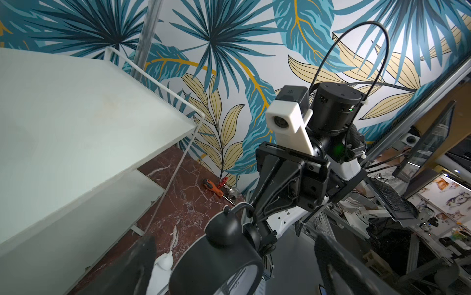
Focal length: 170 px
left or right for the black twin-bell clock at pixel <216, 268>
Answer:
Left
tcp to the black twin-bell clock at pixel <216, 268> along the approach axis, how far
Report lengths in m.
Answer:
About 0.015 m
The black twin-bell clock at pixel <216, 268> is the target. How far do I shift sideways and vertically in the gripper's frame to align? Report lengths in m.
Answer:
Left: 0.015 m / down: 0.054 m
